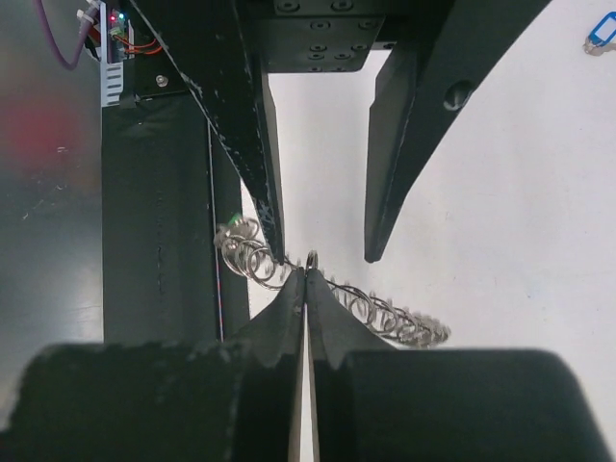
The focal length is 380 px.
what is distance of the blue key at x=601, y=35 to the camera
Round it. Approx. 42 cm.
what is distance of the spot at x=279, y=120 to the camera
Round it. Approx. 44 cm.
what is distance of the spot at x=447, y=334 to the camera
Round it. Approx. 40 cm.
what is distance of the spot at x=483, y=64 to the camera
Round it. Approx. 9 cm.
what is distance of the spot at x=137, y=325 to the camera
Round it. Approx. 42 cm.
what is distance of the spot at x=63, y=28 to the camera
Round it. Approx. 48 cm.
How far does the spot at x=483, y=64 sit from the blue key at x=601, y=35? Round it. Approx. 48 cm.
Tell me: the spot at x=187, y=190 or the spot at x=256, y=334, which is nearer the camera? The spot at x=256, y=334.
